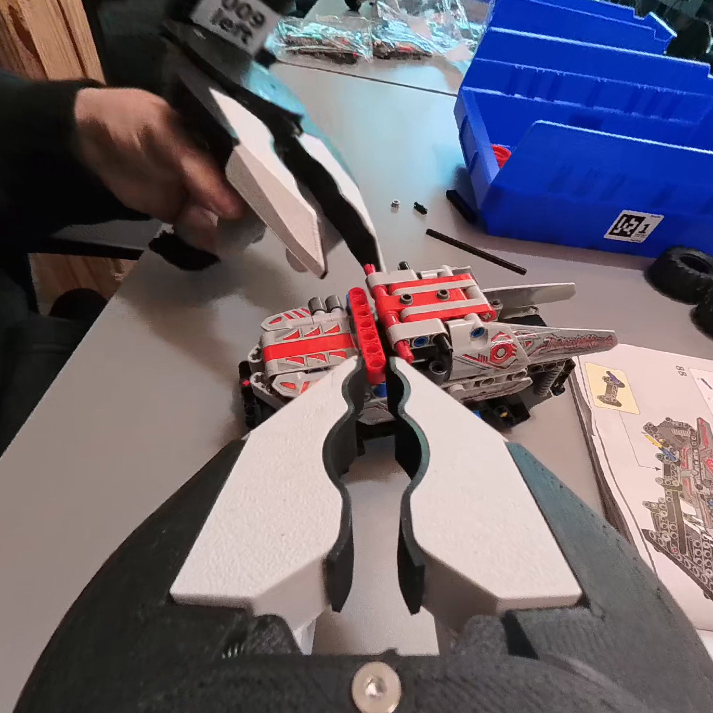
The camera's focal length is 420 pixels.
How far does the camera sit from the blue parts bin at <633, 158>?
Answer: about 33.2 centimetres
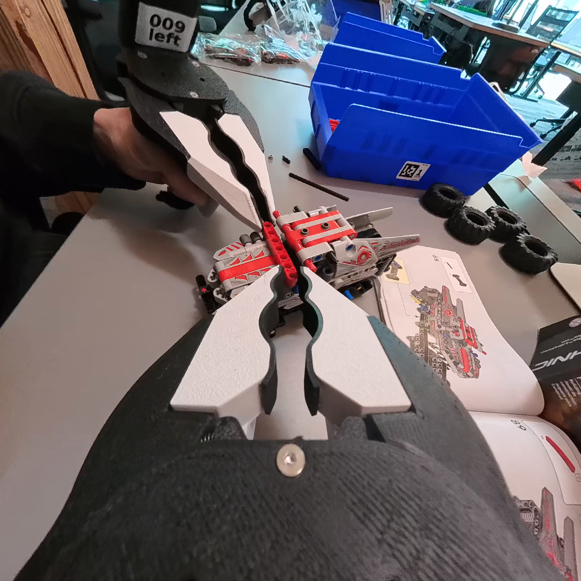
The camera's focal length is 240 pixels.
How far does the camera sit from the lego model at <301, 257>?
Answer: about 15.1 centimetres
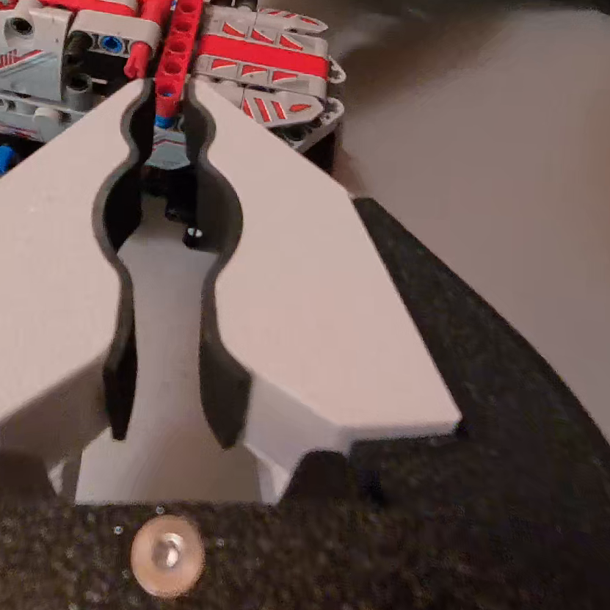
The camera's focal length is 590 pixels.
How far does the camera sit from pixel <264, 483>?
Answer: about 19.1 centimetres
